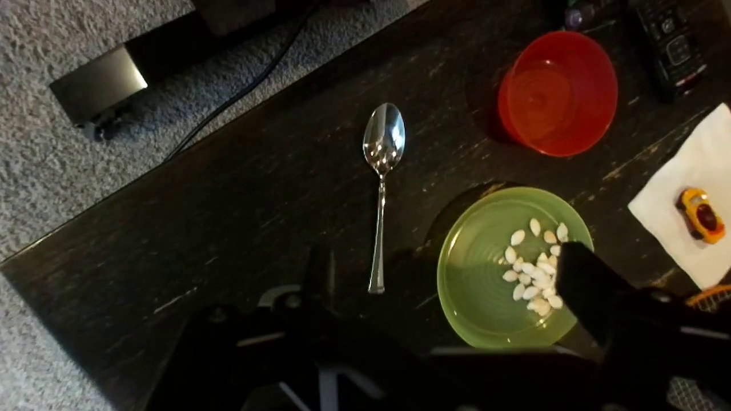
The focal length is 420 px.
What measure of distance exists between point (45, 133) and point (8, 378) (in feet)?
1.52

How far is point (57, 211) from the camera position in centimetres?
80.4

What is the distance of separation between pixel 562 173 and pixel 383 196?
20.6 centimetres

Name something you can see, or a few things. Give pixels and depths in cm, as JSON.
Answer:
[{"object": "silver spoon", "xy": [381, 194], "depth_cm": 43.6}, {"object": "dark worktop", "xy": [256, 200], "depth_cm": 42.0}, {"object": "white napkin", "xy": [697, 160], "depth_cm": 49.0}, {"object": "green plate", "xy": [477, 268], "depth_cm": 46.4}, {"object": "red bowl", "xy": [560, 93], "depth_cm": 44.4}, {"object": "yellow toy car", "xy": [701, 214], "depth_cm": 48.3}]

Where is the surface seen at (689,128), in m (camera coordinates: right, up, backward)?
(0.373, 0.093, -0.488)

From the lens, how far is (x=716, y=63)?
48.2 cm

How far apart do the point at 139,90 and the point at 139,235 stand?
377mm

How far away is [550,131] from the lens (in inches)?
17.73

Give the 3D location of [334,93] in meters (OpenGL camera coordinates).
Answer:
(-0.034, 0.115, -0.421)

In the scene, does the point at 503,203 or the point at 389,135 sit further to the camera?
the point at 503,203

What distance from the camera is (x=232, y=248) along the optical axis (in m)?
0.42

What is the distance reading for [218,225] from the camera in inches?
16.43

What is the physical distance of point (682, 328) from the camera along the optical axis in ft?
0.33

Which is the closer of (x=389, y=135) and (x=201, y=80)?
(x=389, y=135)

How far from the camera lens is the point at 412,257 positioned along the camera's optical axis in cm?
45.3

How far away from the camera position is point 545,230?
0.47 meters

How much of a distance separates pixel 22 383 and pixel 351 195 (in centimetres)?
80.9

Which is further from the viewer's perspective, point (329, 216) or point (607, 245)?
point (607, 245)
